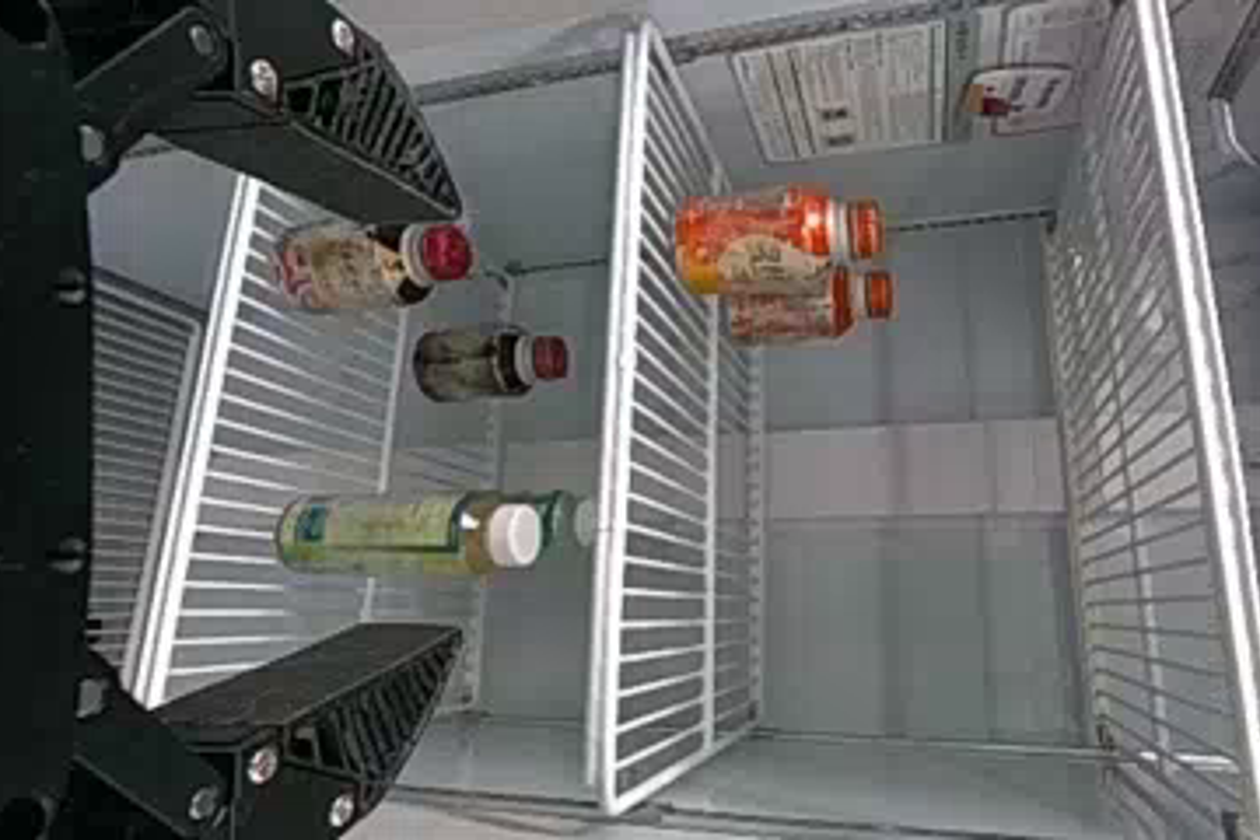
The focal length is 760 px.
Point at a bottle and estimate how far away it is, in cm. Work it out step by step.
Pixel: (446, 533)
Edges: (278, 533), (540, 533)
Apparent size = 540 - 278 = 262 px
Actual size ≈ 18.1 cm
Depth = focal length * actual size / apparent size = 760 * 18.1 / 262 = 52.5 cm
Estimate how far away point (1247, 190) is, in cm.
40.2
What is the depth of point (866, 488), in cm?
70.1
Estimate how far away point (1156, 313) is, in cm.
40.6
